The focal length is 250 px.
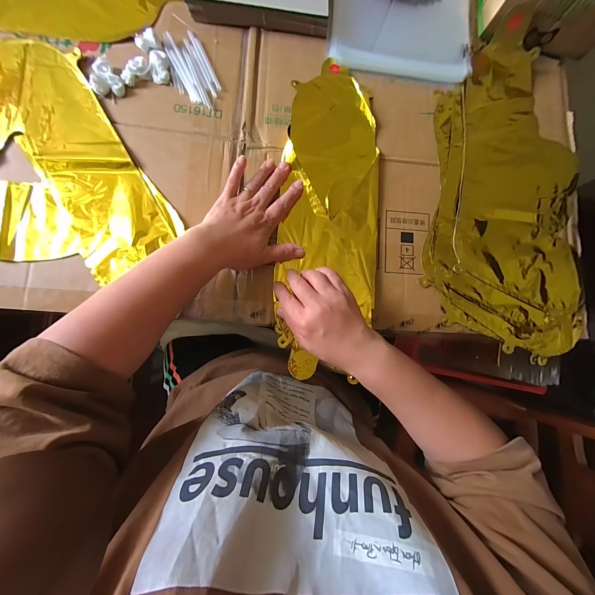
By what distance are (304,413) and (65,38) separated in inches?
23.85

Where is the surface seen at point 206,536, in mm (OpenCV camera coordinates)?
(-57, 148, 156)

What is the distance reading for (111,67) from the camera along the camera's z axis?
33.2cm

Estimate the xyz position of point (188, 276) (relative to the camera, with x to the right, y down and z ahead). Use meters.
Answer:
(-0.112, -0.022, 0.260)

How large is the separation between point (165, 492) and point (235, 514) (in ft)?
0.193

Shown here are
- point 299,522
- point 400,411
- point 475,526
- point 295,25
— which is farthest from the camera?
point 295,25

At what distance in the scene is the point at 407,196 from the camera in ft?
1.192

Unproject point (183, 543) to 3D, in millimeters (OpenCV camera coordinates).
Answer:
(-68, 147, 151)

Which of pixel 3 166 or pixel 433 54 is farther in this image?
pixel 433 54

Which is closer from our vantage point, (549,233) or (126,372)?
(126,372)

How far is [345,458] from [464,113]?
50.5 centimetres

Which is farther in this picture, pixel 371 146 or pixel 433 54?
pixel 433 54

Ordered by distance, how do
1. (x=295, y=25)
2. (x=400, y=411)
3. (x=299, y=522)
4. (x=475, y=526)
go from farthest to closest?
(x=295, y=25), (x=400, y=411), (x=475, y=526), (x=299, y=522)

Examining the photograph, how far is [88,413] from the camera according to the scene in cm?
20.8

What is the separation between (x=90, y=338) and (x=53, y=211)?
0.232m

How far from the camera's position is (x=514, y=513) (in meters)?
0.219

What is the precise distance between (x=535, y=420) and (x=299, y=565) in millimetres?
966

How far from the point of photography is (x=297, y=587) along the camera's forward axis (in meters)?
0.162

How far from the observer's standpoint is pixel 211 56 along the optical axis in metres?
0.357

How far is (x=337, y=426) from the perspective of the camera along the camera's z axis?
13.92 inches

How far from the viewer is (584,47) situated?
0.398 meters

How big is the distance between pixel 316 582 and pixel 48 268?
41.4 centimetres

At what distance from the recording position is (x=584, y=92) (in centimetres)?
76.2
